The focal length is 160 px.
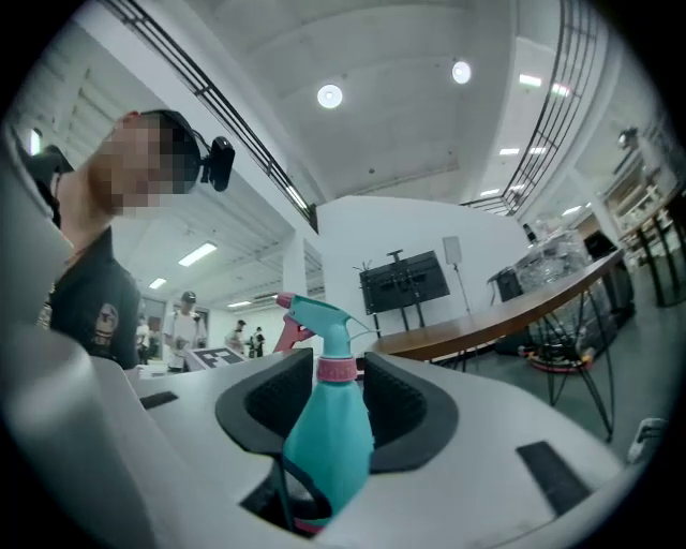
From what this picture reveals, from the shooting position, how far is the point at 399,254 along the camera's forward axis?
93.31 inches

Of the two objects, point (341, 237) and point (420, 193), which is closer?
point (341, 237)

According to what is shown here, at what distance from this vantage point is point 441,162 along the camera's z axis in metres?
3.74

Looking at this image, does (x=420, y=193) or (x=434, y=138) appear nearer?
(x=434, y=138)

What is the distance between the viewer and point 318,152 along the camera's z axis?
11.143ft

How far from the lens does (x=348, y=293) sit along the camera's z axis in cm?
244.6

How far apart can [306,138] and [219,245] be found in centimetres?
294.3

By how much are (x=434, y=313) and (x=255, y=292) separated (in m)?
4.46

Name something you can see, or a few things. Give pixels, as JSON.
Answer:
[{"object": "pink collar", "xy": [336, 371]}]

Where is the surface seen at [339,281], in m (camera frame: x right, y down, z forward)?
(-0.002, 0.144, 2.555)

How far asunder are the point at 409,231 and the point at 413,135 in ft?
9.52

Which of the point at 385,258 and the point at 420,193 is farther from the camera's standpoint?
the point at 420,193

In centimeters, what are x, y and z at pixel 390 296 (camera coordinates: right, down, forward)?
(68.8, 32.3, 209.9)

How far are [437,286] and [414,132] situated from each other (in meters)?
3.83

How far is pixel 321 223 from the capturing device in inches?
119.61

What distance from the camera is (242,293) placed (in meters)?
4.41

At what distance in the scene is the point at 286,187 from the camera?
2640mm

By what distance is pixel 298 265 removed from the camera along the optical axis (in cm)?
204.1
